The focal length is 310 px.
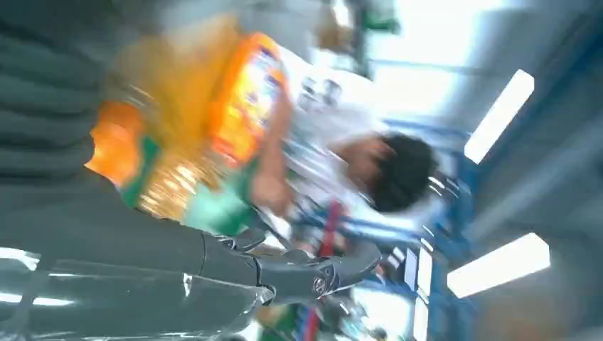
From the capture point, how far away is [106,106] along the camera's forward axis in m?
0.34

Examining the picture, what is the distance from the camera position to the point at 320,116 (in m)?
0.99

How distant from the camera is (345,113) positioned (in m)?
0.98

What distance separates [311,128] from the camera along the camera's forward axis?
1.02 meters

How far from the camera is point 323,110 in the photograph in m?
0.97

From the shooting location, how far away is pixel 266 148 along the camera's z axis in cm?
92.6

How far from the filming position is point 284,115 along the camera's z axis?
0.94 m

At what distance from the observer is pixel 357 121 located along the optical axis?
98.8 cm

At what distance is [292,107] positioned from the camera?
965mm
